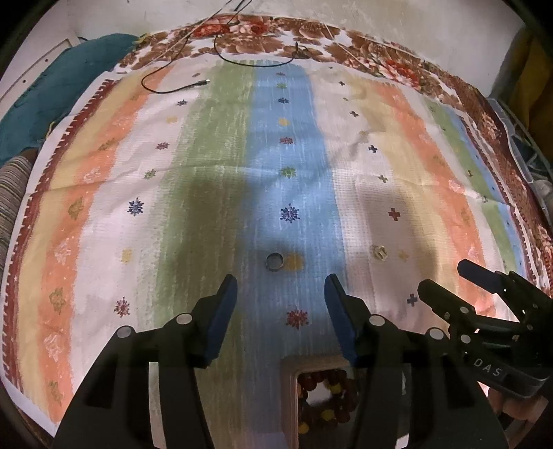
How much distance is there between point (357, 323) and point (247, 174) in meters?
0.219

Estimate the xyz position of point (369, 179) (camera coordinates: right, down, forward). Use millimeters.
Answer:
(124, -67, 271)

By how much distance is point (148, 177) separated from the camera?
0.767 feet

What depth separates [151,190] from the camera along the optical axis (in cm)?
22.3

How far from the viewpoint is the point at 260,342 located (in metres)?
0.177

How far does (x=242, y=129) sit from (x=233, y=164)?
75 mm

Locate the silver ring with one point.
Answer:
(274, 261)

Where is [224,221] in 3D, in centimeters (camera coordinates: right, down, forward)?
(-6.0, -0.7, 22.5)

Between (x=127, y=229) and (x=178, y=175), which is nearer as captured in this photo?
(x=127, y=229)

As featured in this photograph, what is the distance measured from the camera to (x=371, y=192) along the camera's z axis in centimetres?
26.2

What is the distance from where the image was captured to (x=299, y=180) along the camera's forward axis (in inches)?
10.19

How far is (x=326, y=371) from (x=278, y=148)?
0.274 metres

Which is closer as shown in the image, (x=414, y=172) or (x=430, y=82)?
(x=414, y=172)

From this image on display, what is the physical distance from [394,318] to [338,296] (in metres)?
0.157

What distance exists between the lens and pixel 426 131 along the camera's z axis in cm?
37.6

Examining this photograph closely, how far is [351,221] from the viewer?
24.2 centimetres

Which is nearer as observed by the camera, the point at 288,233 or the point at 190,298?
the point at 190,298

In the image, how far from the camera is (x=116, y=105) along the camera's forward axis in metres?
0.301

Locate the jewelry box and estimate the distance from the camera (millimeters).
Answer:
[294,387], 116 millimeters

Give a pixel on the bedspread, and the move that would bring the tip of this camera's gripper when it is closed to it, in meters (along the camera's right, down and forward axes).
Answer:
[214,166], offset (-0.082, -0.113, 0.122)
